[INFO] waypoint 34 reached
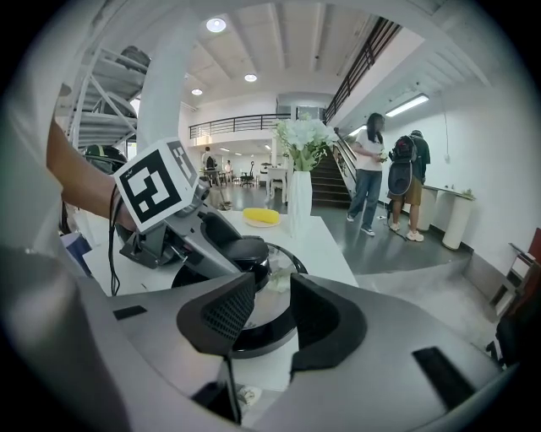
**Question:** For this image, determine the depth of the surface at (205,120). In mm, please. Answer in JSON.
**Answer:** {"value_mm": 5330}

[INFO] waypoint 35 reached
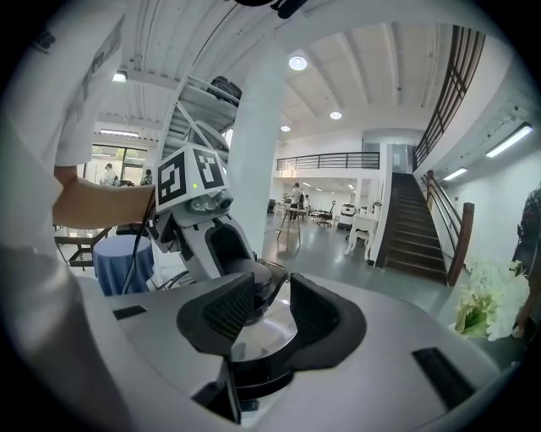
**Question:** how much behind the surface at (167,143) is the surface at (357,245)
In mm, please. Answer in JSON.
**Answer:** {"value_mm": 2136}

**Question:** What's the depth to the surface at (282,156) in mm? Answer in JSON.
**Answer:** {"value_mm": 7151}

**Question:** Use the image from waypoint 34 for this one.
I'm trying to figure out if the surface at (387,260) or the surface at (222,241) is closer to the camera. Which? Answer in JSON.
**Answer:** {"value": "surface at (222,241)"}

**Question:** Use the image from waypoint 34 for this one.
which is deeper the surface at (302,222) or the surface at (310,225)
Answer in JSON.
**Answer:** {"value": "surface at (310,225)"}

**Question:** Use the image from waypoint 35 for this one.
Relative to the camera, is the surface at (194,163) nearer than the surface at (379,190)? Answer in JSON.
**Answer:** {"value": true}

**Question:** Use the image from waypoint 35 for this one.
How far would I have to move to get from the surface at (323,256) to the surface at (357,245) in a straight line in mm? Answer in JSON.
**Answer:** {"value_mm": 1319}

